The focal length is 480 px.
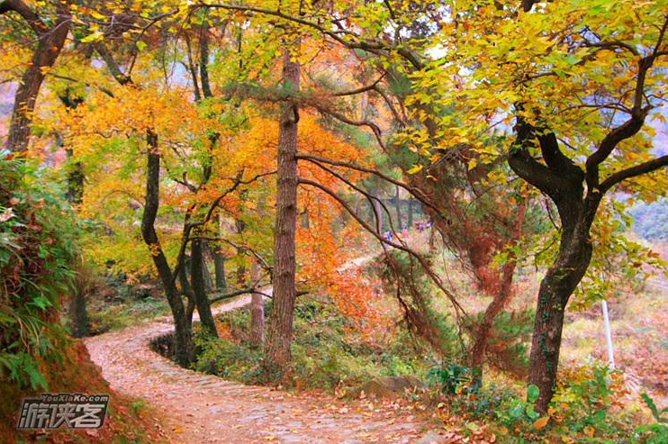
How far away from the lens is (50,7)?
7534mm

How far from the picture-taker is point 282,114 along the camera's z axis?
8.80 m

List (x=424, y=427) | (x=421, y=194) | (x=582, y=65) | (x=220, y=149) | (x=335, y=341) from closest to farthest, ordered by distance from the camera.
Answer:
1. (x=582, y=65)
2. (x=424, y=427)
3. (x=421, y=194)
4. (x=220, y=149)
5. (x=335, y=341)

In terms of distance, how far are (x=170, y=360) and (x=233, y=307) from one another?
672cm

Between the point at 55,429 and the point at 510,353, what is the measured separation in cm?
806

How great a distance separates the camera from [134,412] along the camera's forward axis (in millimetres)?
4846

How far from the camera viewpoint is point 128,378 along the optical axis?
9.54 metres

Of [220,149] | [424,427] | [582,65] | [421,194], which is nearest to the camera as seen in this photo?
[582,65]

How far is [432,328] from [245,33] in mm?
7463

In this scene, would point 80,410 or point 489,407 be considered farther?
point 489,407

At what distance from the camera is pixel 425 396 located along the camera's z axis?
5896 mm

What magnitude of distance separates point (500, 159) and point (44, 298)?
6.10 metres

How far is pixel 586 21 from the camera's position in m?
3.38

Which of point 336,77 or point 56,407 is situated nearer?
point 56,407

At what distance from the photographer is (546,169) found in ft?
18.0

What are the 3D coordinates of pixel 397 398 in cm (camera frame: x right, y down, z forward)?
(84, 234, 639)

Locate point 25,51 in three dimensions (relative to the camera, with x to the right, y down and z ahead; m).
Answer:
(-6.13, -3.39, 9.56)

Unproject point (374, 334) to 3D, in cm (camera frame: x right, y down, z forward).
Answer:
(147, 403, 1725)

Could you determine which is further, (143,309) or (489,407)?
(143,309)

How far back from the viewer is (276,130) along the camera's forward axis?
1083 centimetres

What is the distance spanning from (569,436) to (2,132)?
81.7 ft

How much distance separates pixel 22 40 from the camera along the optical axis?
9.27m

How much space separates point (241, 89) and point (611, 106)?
561cm
